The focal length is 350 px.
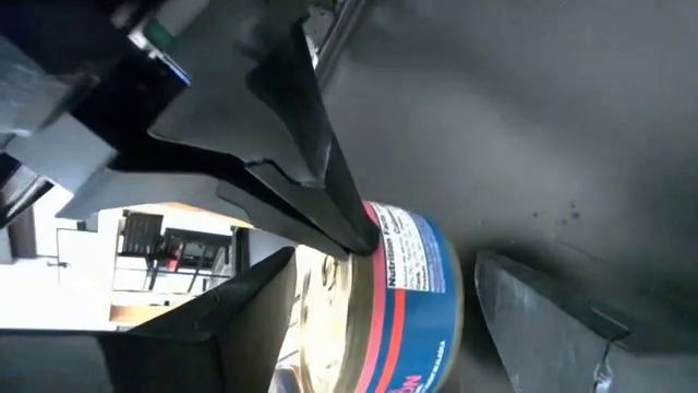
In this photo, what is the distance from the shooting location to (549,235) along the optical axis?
140 mm

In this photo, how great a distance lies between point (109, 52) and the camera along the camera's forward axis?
6.8 cm

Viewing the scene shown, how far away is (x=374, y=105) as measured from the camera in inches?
10.74

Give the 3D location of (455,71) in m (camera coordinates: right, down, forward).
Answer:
(0.059, -0.074, 0.202)

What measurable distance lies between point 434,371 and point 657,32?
13.9 cm

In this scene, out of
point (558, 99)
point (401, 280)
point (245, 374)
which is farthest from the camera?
point (558, 99)

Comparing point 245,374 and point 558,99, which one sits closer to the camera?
point 245,374

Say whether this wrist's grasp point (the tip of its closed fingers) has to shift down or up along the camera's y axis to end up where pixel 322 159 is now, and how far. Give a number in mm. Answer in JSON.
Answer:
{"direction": "up", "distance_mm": 30}

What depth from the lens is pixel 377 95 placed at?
0.887 ft

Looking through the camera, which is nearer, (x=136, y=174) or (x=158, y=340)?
(x=158, y=340)

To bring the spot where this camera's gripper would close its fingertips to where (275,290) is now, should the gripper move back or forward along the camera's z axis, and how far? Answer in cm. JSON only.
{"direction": "back", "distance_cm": 2.2}

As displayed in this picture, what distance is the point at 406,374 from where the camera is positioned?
4.58 inches

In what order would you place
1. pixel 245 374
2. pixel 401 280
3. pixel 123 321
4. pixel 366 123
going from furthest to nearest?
pixel 123 321 > pixel 366 123 > pixel 401 280 > pixel 245 374

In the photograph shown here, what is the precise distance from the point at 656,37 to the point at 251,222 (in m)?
0.147

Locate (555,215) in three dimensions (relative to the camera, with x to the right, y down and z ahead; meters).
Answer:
(0.081, 0.006, 0.139)

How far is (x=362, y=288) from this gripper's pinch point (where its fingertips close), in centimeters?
1.2

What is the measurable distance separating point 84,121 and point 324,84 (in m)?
0.310

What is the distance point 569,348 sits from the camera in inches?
2.45

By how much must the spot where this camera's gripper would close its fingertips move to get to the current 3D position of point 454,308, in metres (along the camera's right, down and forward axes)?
(0.025, 0.018, 0.012)

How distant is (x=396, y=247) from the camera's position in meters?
0.122

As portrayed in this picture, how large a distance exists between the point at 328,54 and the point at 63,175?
0.326 metres

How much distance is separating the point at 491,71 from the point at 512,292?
13.4 cm

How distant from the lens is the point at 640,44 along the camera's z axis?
0.123 meters

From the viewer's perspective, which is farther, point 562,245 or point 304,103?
point 562,245

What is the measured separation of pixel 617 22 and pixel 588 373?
0.440 ft

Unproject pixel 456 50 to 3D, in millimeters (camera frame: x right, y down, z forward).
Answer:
(60, -86, 204)

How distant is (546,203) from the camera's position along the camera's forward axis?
14.3 centimetres
